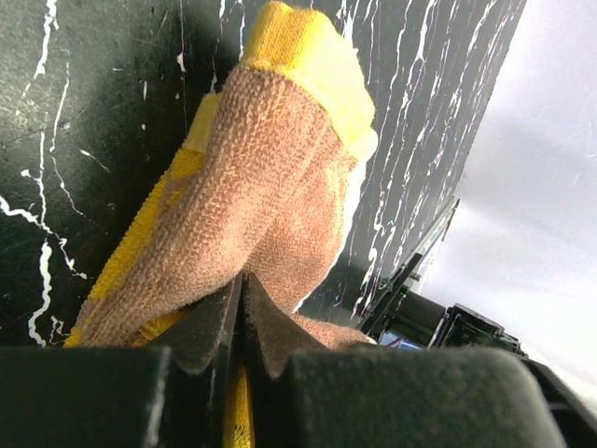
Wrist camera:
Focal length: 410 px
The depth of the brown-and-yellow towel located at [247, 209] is 4.0 inches.
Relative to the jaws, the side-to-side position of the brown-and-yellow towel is 0.1 inches right.
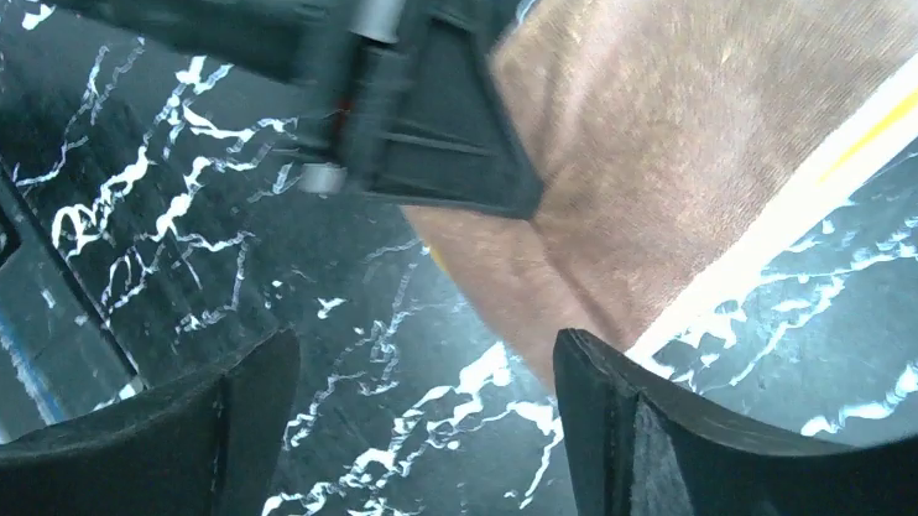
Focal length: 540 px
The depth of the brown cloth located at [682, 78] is 7.6 inches.
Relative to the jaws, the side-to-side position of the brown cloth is 3.6 inches right.
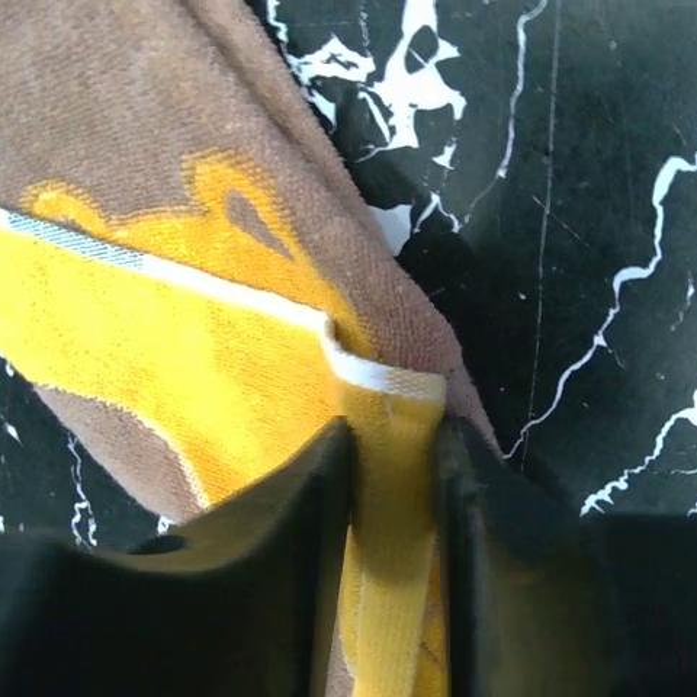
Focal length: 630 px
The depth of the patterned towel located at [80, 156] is 6.4 inches.
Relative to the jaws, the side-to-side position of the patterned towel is 3.2 inches left.
